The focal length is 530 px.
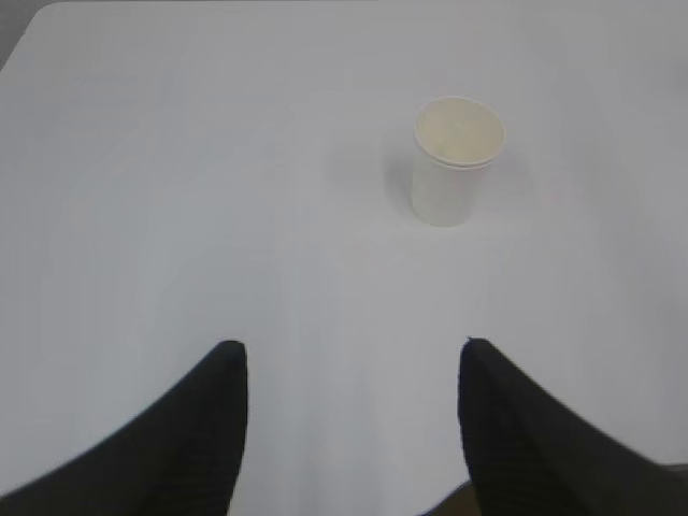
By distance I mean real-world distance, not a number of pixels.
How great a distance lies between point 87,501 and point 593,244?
0.445m

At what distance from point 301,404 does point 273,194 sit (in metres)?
0.192

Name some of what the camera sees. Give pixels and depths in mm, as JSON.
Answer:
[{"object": "paper cup", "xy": [457, 161], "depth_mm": 388}]

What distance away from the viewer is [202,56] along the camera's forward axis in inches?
23.23

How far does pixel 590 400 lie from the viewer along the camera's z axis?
1.173ft

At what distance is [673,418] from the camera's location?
0.351 metres

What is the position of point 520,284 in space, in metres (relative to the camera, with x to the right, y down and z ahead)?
(0.138, 0.034, 0.414)

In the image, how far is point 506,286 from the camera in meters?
0.412

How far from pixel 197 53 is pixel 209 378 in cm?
56.6

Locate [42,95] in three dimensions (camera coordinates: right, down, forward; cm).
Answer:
(-30.6, -14.7, 54.1)

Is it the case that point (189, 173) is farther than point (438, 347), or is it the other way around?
point (189, 173)

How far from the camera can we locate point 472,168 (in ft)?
1.278

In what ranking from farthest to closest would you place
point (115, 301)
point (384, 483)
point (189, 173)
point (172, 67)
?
point (172, 67) > point (189, 173) > point (115, 301) > point (384, 483)

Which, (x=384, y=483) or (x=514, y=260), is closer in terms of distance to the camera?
(x=384, y=483)

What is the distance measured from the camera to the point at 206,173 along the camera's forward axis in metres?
0.478

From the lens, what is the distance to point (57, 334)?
0.376 m

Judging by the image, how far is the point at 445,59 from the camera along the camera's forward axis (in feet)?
1.968

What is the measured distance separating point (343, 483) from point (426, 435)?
0.060m
